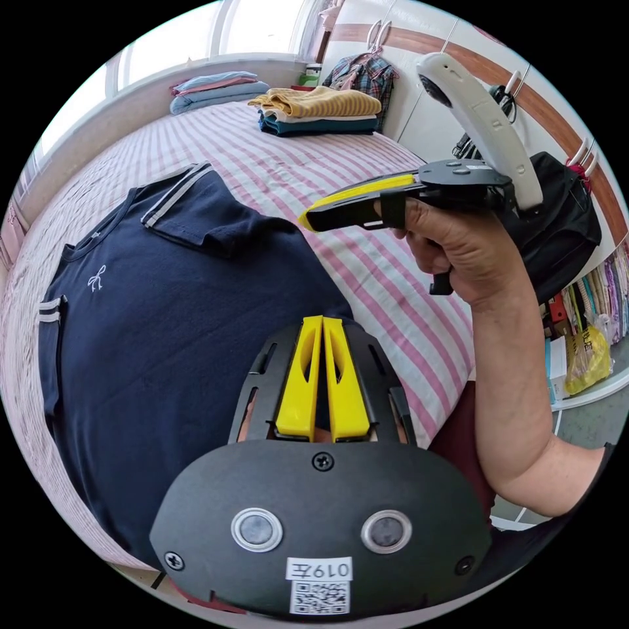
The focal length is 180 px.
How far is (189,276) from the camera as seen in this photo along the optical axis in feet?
0.851

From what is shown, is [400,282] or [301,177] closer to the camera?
[400,282]

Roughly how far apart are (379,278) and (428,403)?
234 millimetres

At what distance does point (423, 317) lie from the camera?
0.303 m

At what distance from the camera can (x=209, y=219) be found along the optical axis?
287 millimetres

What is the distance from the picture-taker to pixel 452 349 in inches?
11.33

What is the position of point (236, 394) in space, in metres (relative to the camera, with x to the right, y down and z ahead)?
(-0.105, 0.099, 0.216)

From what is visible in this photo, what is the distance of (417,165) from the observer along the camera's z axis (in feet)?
1.790

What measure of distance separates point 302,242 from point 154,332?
0.278m

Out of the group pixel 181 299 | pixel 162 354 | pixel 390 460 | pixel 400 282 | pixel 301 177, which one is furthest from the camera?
pixel 301 177

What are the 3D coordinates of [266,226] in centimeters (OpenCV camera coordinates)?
(-8.5, -15.5, 28.0)

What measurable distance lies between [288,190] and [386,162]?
1.460ft

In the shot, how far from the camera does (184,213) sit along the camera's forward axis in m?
0.292

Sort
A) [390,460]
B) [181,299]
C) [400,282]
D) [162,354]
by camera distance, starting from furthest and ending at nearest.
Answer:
[400,282], [181,299], [162,354], [390,460]

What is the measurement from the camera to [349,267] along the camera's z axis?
322mm

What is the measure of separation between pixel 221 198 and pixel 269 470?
42.0 centimetres

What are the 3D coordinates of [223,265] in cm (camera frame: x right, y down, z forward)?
(-15.4, -8.8, 27.6)

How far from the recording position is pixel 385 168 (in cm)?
47.7

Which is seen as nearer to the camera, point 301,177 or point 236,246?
point 236,246

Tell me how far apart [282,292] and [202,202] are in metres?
0.285

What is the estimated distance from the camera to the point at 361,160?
1.551ft

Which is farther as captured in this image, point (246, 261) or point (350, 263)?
point (350, 263)

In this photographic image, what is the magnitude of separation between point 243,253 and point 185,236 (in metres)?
0.130
